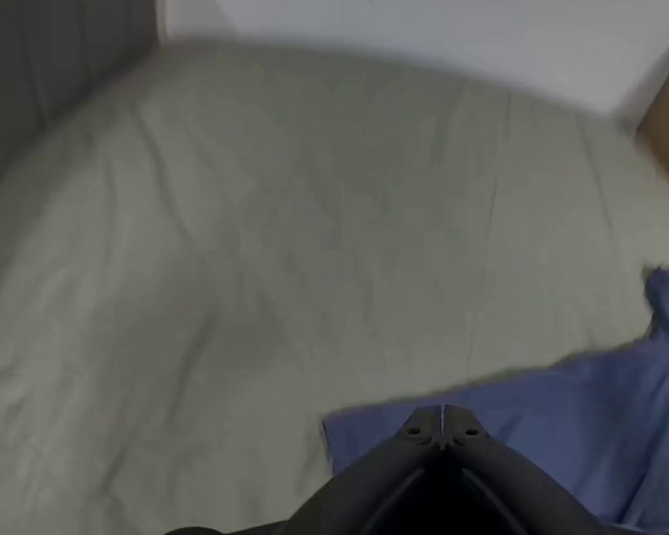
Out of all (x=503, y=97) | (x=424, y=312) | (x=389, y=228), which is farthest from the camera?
(x=503, y=97)

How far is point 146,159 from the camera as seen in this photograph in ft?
1.671

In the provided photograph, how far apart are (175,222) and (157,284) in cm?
9.0

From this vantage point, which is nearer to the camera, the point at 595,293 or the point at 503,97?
the point at 595,293

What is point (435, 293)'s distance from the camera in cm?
38.5

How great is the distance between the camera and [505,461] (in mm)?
71

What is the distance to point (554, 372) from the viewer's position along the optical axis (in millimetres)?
325

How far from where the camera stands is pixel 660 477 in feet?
0.771

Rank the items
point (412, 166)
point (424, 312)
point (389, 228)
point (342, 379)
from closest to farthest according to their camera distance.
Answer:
point (342, 379) < point (424, 312) < point (389, 228) < point (412, 166)

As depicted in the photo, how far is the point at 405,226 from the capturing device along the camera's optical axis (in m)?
0.447

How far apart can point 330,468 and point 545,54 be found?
41.37 inches

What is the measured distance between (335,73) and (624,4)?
792 mm

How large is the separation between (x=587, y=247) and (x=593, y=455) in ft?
1.027

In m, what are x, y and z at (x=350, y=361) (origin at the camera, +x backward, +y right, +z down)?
(-0.336, 0.013, 0.087)

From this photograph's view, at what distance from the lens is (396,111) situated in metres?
0.637

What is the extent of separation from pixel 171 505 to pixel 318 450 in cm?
13.7

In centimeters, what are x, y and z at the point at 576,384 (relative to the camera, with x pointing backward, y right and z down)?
(-31.5, 24.7, 13.0)

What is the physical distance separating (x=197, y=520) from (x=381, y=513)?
267 millimetres

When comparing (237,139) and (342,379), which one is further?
(237,139)

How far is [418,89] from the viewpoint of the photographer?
0.713 metres

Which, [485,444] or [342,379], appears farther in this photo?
[342,379]

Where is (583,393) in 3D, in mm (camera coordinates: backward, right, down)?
(-307, 251, 140)

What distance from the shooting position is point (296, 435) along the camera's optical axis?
0.963 ft
